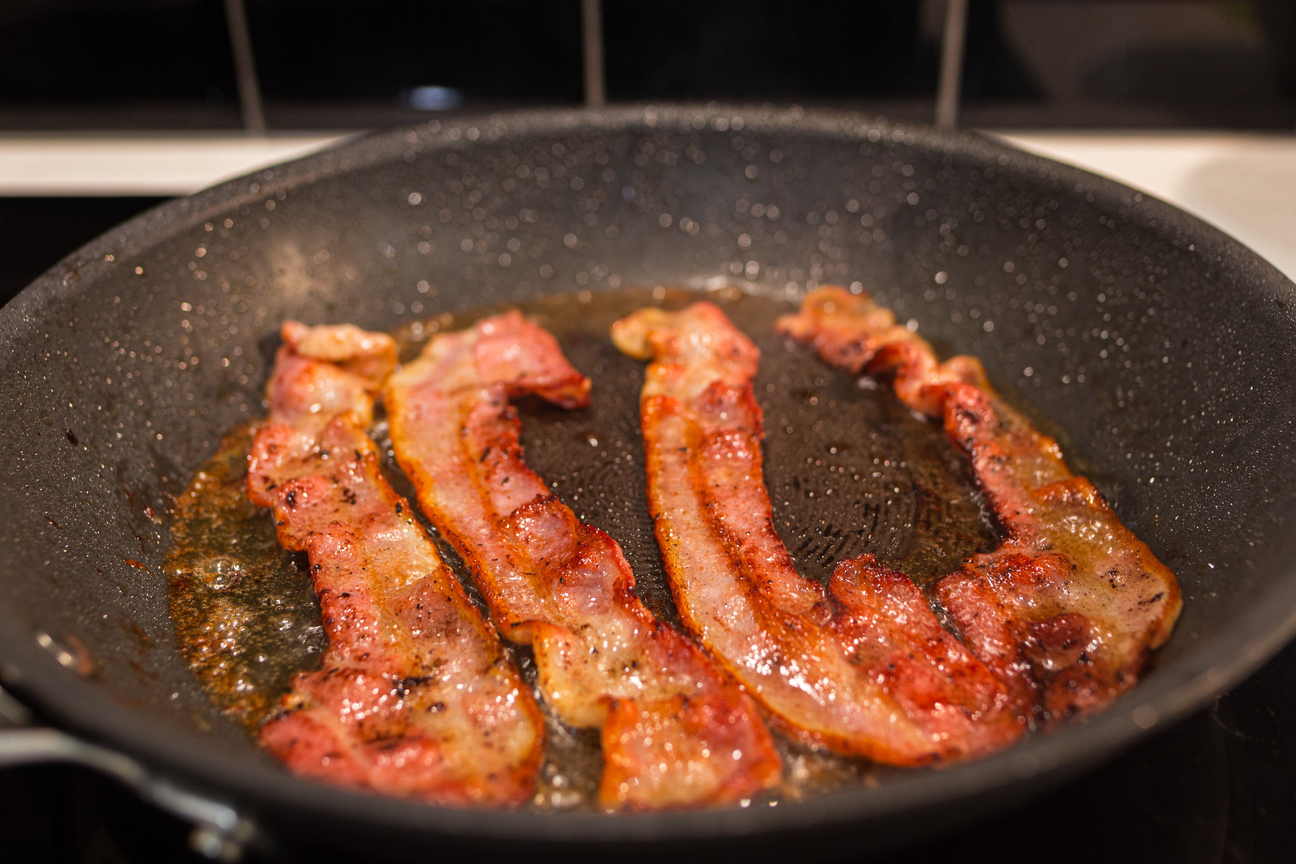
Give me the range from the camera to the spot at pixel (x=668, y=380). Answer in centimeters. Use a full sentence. Relative to the camera, the spot at pixel (x=668, y=380) sits at a depth of 35.1 centimeters.
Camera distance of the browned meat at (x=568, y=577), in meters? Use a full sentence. The distance between the lens and the browned meat at (x=568, y=577) is 0.294 meters.
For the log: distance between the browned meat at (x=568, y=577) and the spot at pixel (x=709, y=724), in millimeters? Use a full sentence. Between the browned meat at (x=568, y=577) and the spot at pixel (x=709, y=724), the distance is 50 millimeters.
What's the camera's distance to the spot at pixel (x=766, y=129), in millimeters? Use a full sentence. The spot at pixel (x=766, y=129) lies at roughly 391 millimeters from the camera.
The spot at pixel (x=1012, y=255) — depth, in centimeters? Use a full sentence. The z-distance from the camera to the spot at pixel (x=1012, y=255) is 36.8 centimeters.
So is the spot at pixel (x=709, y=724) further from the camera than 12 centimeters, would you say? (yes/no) Yes
